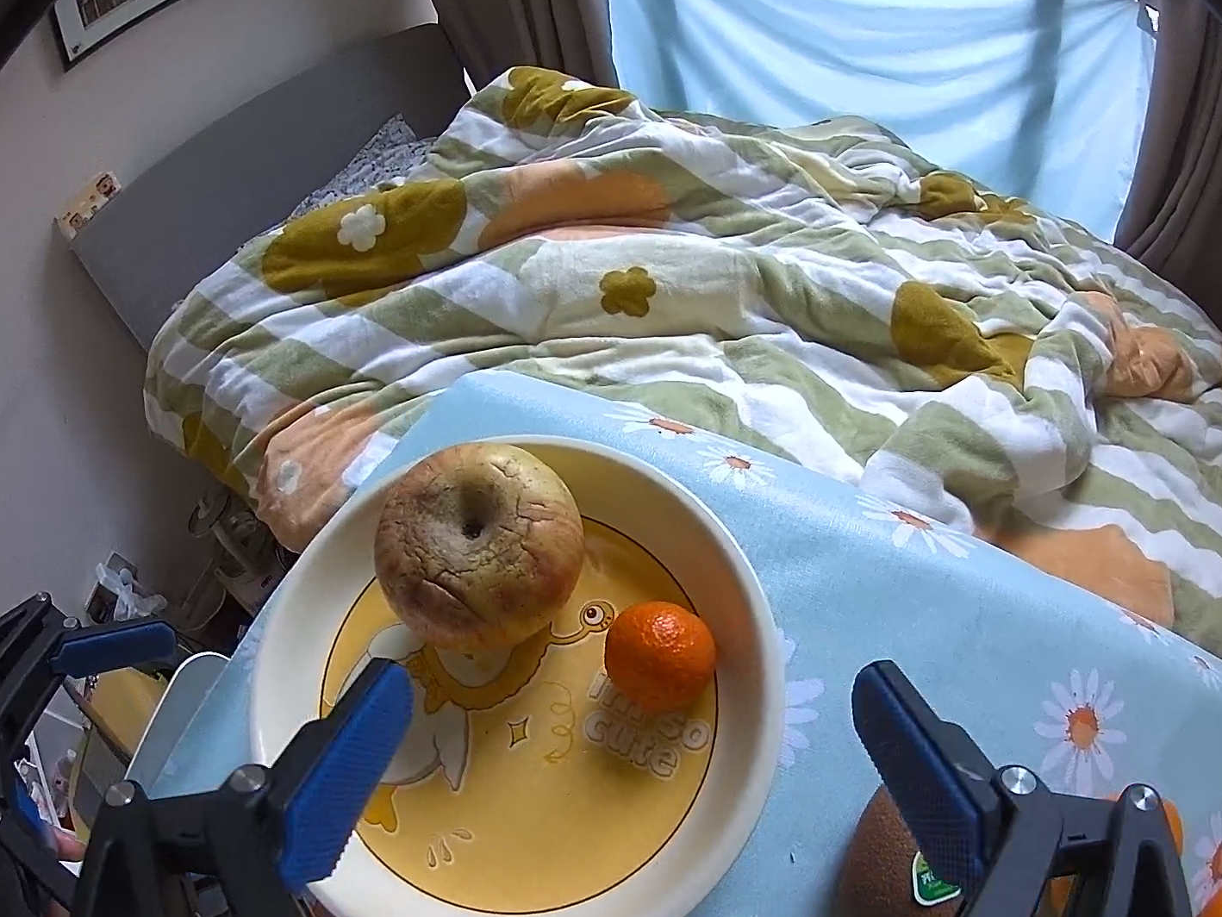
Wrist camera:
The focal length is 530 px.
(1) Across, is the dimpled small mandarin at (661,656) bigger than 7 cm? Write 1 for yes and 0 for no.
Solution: 0
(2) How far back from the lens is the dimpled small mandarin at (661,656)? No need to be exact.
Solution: 16 cm
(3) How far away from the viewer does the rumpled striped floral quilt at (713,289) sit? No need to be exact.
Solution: 54 cm
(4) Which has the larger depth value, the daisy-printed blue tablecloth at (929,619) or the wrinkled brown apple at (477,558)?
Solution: the daisy-printed blue tablecloth
